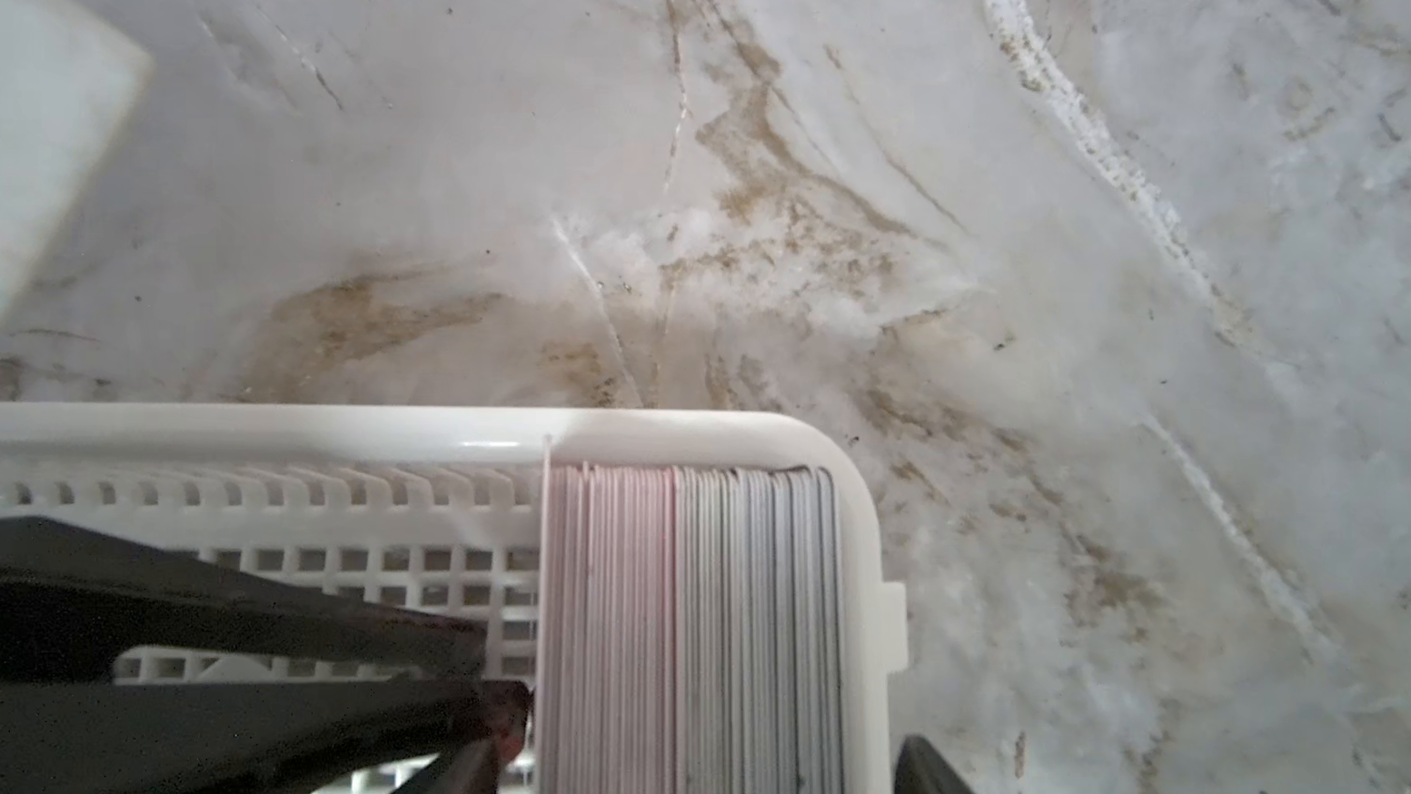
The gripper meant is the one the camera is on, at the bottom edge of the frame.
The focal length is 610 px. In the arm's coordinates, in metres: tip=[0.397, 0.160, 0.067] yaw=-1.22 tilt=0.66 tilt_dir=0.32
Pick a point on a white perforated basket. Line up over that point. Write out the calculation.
White perforated basket: at (380, 504)
Where the gripper would land: (702, 776)
Error right in the picture ≈ -0.074 m
Error up in the picture ≈ 0.042 m
Picture right, in the arm's axes = (cos(yaw), sin(yaw)) = (cos(-1.22), sin(-1.22)) = (0.344, -0.939)
Picture up, in the arm's axes = (-sin(yaw), cos(yaw)) = (0.939, 0.344)
Move = error right * picture right + error up * picture up = -0.074 * (0.344, -0.939) + 0.042 * (0.939, 0.344) = (0.014, 0.084) m
New position = tip + move = (0.397, 0.160) + (0.014, 0.084) = (0.411, 0.244) m
Distance to move = sqrt(0.014^2 + 0.084^2) = 0.085 m
Already lined up (within 0.02 m)? 0.085 >= 0.02, so no
